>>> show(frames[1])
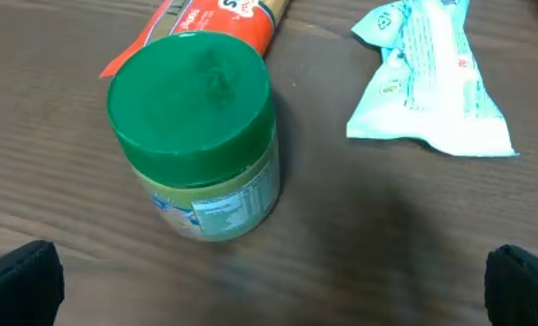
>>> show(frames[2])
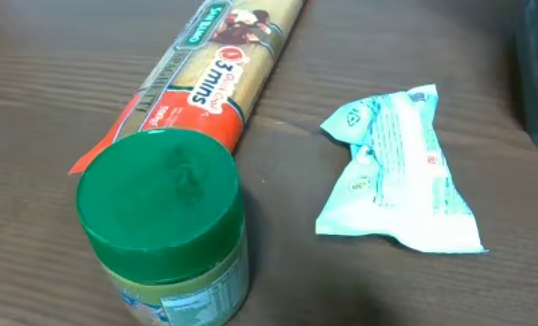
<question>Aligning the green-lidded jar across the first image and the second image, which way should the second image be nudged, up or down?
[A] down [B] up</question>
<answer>[B] up</answer>
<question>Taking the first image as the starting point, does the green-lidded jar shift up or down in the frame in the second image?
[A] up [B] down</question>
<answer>[B] down</answer>
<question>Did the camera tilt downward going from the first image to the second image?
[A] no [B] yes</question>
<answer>[A] no</answer>
